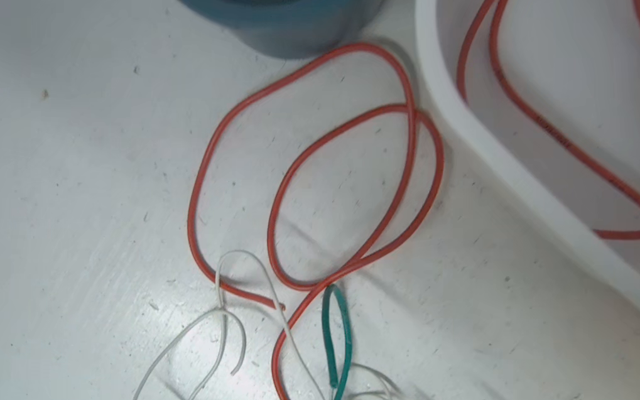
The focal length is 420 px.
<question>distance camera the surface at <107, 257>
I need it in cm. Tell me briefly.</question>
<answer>Somewhere near 19.9 centimeters.</answer>
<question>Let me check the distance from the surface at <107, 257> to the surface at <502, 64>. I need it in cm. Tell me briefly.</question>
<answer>About 19.9 centimeters.</answer>
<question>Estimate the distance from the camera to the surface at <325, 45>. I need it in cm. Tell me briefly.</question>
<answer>18.7 centimeters, roughly.</answer>
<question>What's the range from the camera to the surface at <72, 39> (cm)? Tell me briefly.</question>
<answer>Roughly 20.9 centimeters.</answer>
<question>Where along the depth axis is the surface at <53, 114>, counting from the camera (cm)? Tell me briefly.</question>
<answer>20.7 centimeters or so.</answer>
